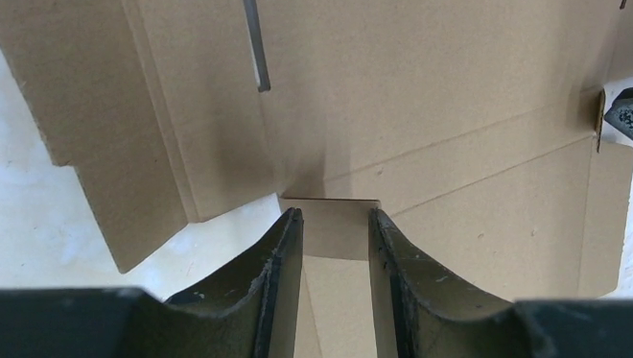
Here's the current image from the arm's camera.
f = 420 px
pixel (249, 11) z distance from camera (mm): 131
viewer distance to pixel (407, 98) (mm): 172
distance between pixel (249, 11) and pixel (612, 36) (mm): 204
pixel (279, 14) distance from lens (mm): 136
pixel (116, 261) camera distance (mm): 134
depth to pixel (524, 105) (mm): 205
